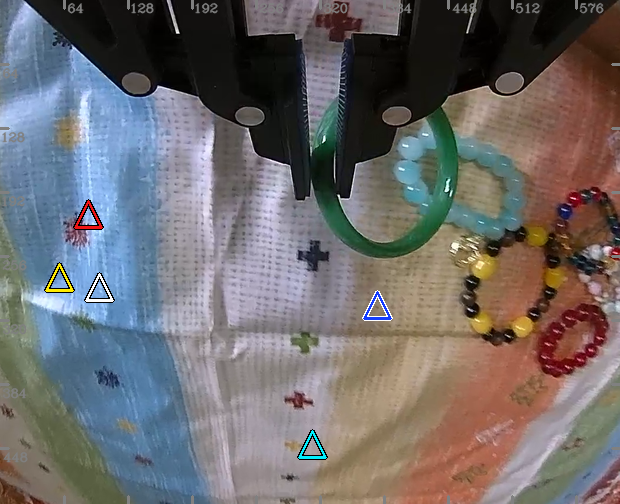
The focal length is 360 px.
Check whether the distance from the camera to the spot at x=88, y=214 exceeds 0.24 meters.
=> no
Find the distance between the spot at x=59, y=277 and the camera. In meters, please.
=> 0.194
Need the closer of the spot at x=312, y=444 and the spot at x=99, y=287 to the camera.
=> spot at x=99, y=287
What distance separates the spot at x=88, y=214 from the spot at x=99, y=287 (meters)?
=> 0.045
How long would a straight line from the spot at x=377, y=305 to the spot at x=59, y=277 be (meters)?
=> 0.200
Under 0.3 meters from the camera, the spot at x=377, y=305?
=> yes
